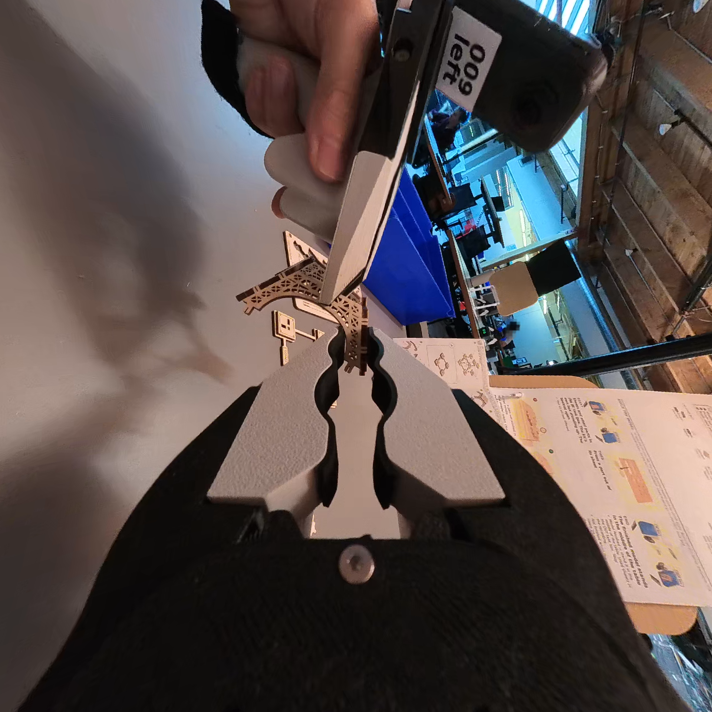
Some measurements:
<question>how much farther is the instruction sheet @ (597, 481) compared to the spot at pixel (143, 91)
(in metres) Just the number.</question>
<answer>0.220</answer>
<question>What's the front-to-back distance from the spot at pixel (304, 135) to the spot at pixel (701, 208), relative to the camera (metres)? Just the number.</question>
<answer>3.588</answer>
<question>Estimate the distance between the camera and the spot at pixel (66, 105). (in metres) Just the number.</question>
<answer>0.165</answer>
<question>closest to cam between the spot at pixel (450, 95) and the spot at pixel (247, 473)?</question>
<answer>spot at pixel (247, 473)</answer>
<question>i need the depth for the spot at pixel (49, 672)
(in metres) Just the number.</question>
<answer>0.042</answer>
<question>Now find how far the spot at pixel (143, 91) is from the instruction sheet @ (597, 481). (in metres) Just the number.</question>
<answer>0.659</answer>
